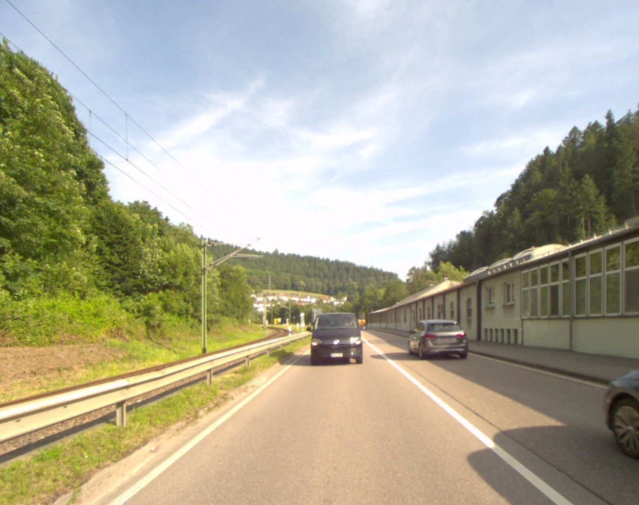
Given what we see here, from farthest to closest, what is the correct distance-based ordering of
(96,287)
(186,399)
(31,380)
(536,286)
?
(96,287) > (536,286) > (31,380) > (186,399)

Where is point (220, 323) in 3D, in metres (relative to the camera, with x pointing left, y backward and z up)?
(12.63, -55.77, -9.31)

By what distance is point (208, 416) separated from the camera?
748cm

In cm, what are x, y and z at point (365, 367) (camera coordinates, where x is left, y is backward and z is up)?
(-160, -1436, -396)

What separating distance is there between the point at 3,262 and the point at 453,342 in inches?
896

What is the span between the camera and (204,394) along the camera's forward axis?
29.7 feet

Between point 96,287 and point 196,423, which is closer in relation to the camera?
point 196,423

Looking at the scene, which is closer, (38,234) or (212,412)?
(212,412)

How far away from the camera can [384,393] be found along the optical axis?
920cm

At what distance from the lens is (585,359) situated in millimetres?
13013

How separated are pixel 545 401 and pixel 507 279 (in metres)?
17.4

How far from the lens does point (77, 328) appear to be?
80.7 ft

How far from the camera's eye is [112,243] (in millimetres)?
44314

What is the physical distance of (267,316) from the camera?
79.1 m

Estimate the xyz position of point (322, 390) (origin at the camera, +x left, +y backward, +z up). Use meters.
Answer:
(-0.09, -10.26, -3.41)

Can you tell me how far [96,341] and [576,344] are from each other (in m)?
25.2

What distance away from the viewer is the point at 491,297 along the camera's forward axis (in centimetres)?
2721

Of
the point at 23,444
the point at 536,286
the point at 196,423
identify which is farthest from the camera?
the point at 536,286

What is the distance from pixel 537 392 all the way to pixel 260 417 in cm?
573

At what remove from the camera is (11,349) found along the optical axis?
18.9 metres

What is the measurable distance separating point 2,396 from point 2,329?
7.51 metres

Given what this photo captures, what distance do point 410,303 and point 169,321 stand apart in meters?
31.7

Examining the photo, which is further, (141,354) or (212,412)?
(141,354)
